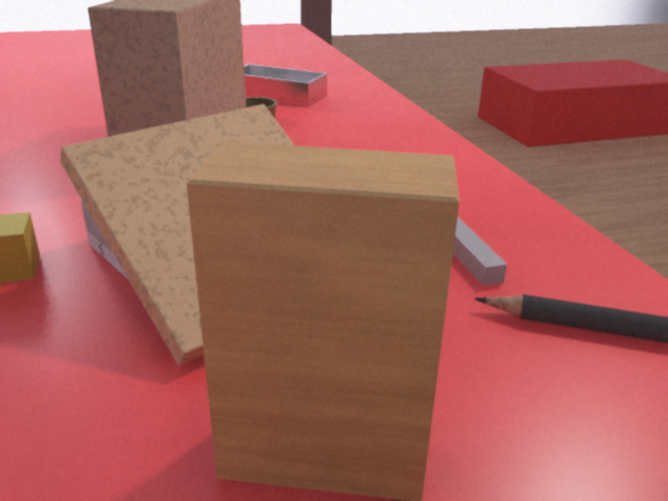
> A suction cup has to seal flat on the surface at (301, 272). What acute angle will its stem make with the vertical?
90 deg
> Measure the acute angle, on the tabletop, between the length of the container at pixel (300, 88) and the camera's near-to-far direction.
67 deg
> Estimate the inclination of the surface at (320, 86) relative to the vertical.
0 deg
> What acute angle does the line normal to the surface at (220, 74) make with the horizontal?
0 deg
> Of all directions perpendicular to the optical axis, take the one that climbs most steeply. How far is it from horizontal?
61 deg
